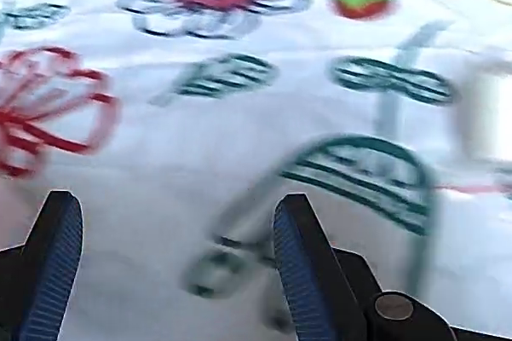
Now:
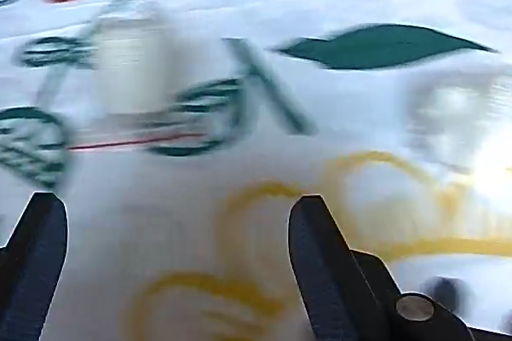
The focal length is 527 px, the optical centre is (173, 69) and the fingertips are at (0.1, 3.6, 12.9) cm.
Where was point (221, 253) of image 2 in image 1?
out of view
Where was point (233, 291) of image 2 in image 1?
out of view
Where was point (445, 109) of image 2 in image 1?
out of view
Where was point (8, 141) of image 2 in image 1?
[354, 173]
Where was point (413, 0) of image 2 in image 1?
out of view
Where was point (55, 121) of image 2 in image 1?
[407, 157]
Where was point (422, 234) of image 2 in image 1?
out of view
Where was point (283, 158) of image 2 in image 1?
out of view
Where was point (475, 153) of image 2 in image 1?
out of view
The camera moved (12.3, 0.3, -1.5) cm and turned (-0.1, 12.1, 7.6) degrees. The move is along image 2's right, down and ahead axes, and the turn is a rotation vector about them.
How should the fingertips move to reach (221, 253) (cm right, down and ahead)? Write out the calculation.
Match in image 1: out of view, so can't triangulate
Estimated depth ~ 18.6 cm
Right of the camera ~ 1.8 cm
Down from the camera ~ 6.8 cm
Offset = (right, down, depth) - fingertips = (1.8, 6.8, 18.6) - (0.1, 3.6, 12.9) = (1.7, 3.2, 5.7) cm
Between the fingers? no
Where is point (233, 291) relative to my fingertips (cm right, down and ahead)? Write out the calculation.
Match in image 1: out of view, so can't triangulate
Estimated depth ~ 17.2 cm
Right of the camera ~ 2.1 cm
Down from the camera ~ 7.8 cm
Offset = (right, down, depth) - fingertips = (2.1, 7.8, 17.2) - (0.1, 3.6, 12.9) = (2.0, 4.2, 4.3) cm
Between the fingers? no
